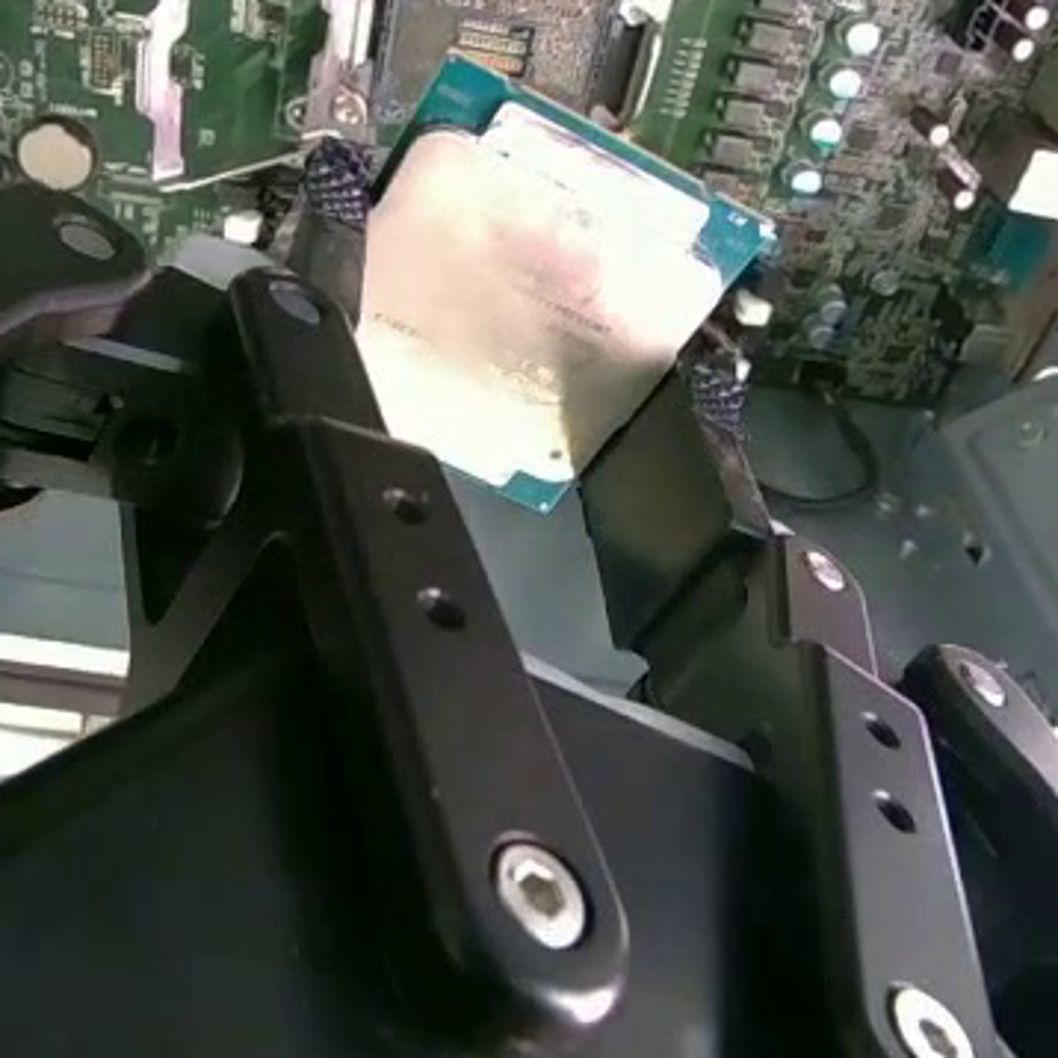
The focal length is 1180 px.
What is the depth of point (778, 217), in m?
0.33
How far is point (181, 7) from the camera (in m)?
0.25
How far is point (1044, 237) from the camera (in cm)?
32.3
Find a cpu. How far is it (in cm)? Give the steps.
Position in the image: (542, 308)
Edges: (372, 213), (666, 371)
Span in the image = √((666 − 372)² + (371 − 213)²) = 334 px
Actual span ≈ 4.1 cm
Depth = focal length × actual span / span in the image = 1180 × 4.1 / 334 = 14.5 cm
